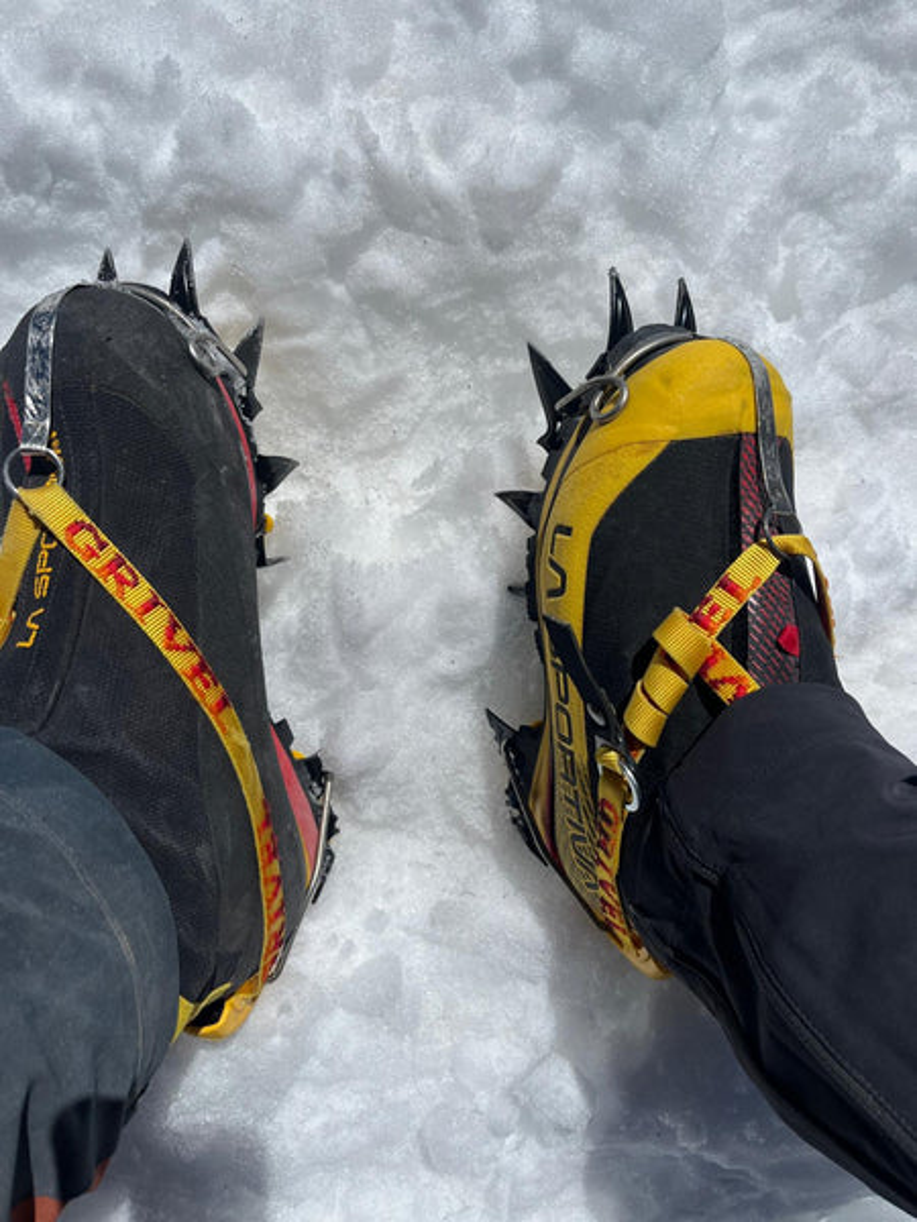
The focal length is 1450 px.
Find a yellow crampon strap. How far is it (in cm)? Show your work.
Location: (667, 691)
Edges: (610, 931), (777, 536)
Span in pixels = sqrt((777 - 610)^2 + (931 - 536)^2) = 429 px
True span: about 18.3 cm
Depth = focal length * true span / span in pixels = 1450 * 18.3 / 429 = 61.9 cm
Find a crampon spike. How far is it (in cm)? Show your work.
Location: (547, 394)
Edges: (534, 347), (553, 447)
Span in pixels = sqrt((553 - 534)^2 + (447 - 347)^2) = 102 px
True span: about 4.9 cm
Depth = focal length * true span / span in pixels = 1450 * 4.9 / 102 = 69.7 cm
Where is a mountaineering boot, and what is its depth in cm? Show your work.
Location: (655, 583)
Edges: (594, 913), (685, 290)
Span in pixels = sqrt((685 - 594)^2 + (913 - 290)^2) = 630 px
True span: about 28.8 cm
Depth = focal length * true span / span in pixels = 1450 * 28.8 / 630 = 66.3 cm
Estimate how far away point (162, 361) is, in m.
0.66
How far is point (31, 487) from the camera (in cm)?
62.0
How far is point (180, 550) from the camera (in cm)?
64.3
